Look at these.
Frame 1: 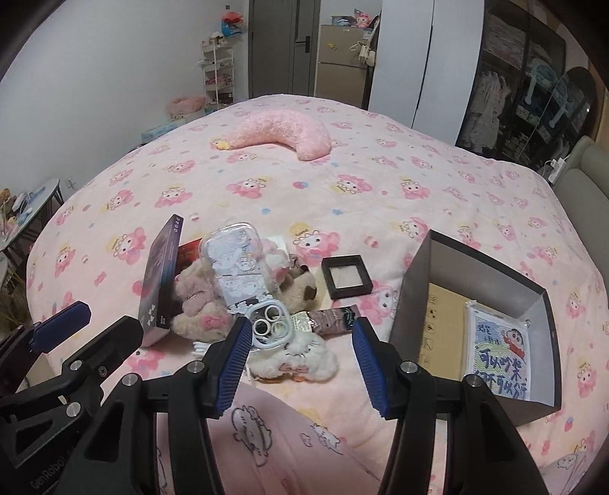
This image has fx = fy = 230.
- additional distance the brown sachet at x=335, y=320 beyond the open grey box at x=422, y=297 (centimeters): 5
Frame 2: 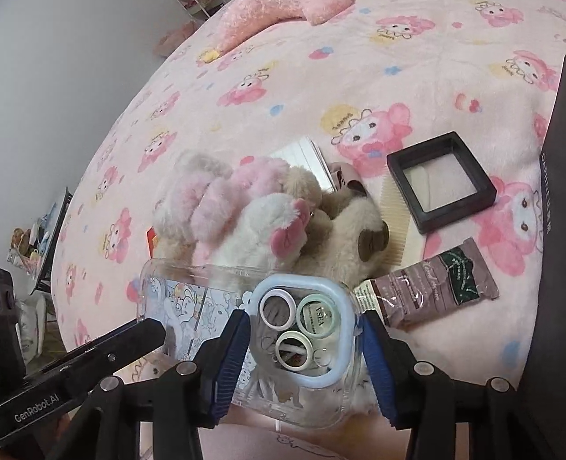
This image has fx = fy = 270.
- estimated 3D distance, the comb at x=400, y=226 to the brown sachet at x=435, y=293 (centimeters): 6
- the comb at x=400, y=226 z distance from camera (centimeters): 19
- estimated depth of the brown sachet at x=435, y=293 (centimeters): 14
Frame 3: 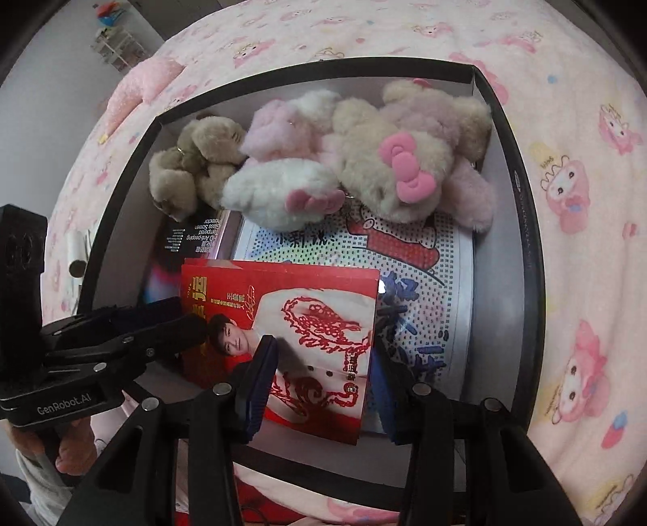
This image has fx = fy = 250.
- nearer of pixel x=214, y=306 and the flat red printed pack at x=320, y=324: flat red printed pack at x=320, y=324
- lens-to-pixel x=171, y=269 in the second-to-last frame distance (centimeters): 16
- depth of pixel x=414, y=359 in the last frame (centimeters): 13
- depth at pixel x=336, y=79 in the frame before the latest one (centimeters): 28
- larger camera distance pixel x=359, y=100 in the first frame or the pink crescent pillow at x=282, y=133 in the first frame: pixel x=359, y=100 in the first frame
